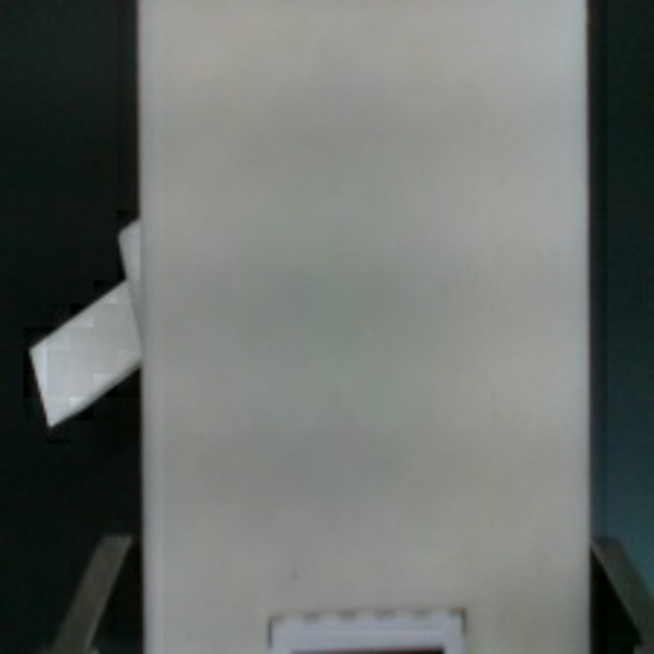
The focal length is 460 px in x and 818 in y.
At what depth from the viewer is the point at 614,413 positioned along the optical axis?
240mm

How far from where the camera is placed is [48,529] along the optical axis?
0.751ft

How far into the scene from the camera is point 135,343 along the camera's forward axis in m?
0.20

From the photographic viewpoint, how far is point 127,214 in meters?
0.23

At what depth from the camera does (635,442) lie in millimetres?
240

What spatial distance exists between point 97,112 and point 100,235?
0.109 feet

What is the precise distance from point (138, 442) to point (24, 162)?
94mm

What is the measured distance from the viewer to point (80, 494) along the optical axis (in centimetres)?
22.9

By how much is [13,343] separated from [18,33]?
84 mm

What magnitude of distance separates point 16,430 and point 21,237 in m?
0.05

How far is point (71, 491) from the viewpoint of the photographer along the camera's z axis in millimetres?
229

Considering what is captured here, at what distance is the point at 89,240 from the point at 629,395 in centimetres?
27.6

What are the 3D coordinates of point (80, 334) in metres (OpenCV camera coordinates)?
(-0.106, 0.003, 0.196)

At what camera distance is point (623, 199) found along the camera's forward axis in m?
0.24

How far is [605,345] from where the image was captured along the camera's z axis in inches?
9.40

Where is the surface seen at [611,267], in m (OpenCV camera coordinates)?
(0.144, -0.016, 0.238)

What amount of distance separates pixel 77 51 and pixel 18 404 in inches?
3.98

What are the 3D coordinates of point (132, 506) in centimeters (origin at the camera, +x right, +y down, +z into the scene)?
(-9.9, 5.2, 23.0)
